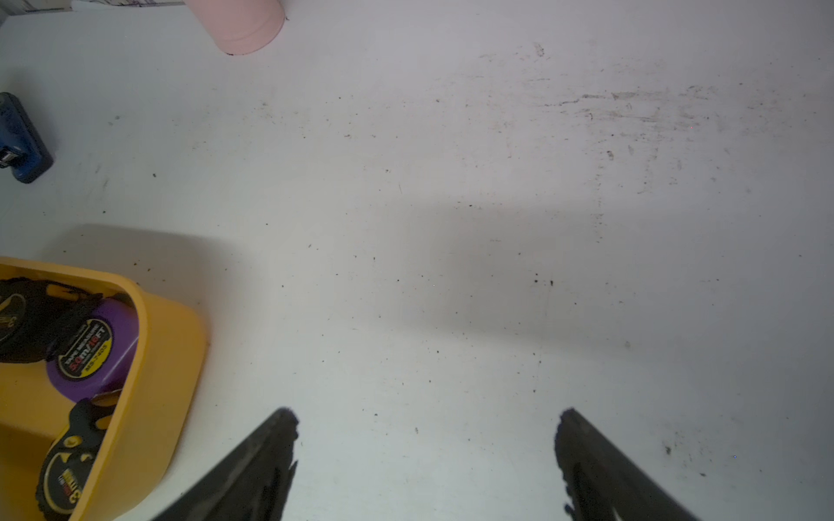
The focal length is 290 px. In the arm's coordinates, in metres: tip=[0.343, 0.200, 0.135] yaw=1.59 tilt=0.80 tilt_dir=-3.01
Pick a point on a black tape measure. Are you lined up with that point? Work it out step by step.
Black tape measure: at (82, 454)
Spot straight below the gripper: (439, 392)
Gap right in the image ≈ -0.232 m
Gap up in the image ≈ -0.036 m
Image right, in the arm's axes = (cos(yaw), sin(yaw)) = (cos(1.59), sin(1.59)) = (-0.019, 1.000)
Image up, in the arm's axes = (-sin(yaw), cos(yaw)) = (-1.000, -0.019)
Move = gap right · image right + gap up · image up = -0.232 · (-0.019, 1.000) + (-0.036) · (-1.000, -0.019) = (0.040, -0.231) m
New position = tip + move = (0.343, 0.200) + (0.040, -0.231) = (0.383, -0.031) m
Length of the move = √(0.040² + (-0.231)²) = 0.234 m
Lined up (within 0.02 m)? 0.234 ≥ 0.02, so no
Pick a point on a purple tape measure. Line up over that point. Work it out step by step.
Purple tape measure: at (88, 370)
Spot straight below the gripper: (439, 392)
Gap right in the image ≈ -0.257 m
Gap up in the image ≈ 0.013 m
Image right, in the arm's axes = (cos(yaw), sin(yaw)) = (cos(1.59), sin(1.59)) = (-0.019, 1.000)
Image up, in the arm's axes = (-sin(yaw), cos(yaw)) = (-1.000, -0.019)
Move = gap right · image right + gap up · image up = -0.257 · (-0.019, 1.000) + 0.013 · (-1.000, -0.019) = (-0.008, -0.257) m
New position = tip + move = (0.343, 0.200) + (-0.008, -0.257) = (0.335, -0.057) m
Length of the move = √((-0.008)² + (-0.257)²) = 0.257 m
Already lined up (within 0.02 m)? 0.257 ≥ 0.02, so no
